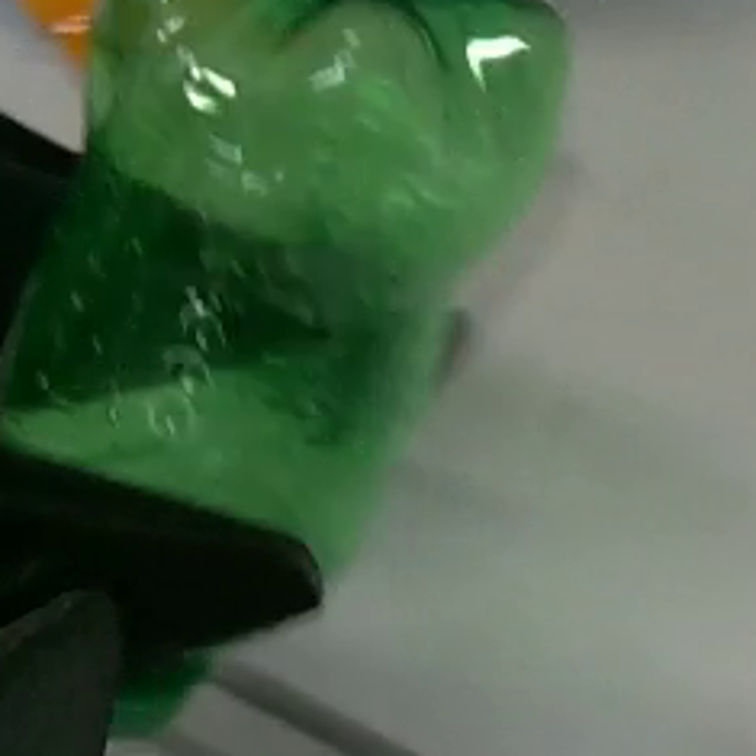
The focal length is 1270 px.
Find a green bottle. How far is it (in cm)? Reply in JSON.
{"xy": [323, 94], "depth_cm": 15.1}
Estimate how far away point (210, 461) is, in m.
0.180
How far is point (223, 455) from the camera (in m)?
0.180
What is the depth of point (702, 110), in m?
0.401
